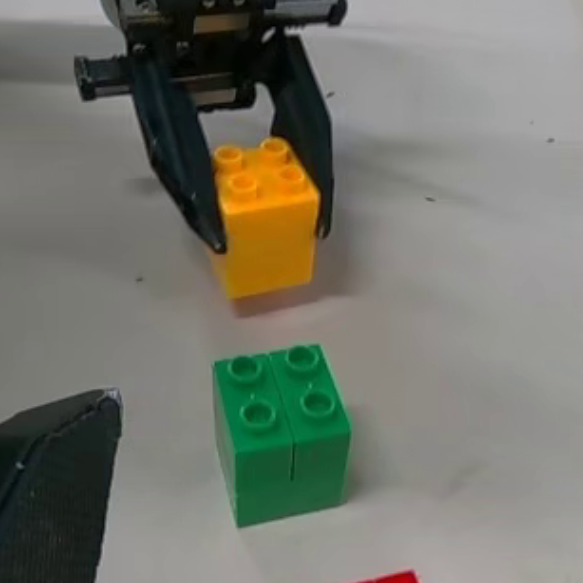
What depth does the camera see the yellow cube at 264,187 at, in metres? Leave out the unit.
0.232
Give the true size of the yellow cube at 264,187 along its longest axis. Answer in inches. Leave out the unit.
2.0
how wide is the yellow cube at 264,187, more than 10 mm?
yes
